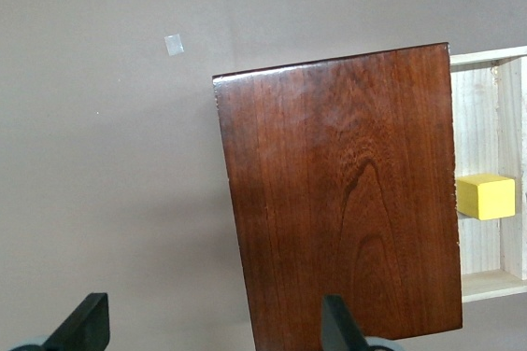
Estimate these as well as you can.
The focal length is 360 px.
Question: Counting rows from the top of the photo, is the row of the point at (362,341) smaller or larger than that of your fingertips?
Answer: The row number is larger for the point at (362,341).

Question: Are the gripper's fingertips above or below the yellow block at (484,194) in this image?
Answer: The gripper's fingertips appear below the yellow block at (484,194) in the image.

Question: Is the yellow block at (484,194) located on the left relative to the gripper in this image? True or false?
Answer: false

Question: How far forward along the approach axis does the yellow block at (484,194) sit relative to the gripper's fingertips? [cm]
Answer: 29.4 centimetres ahead.

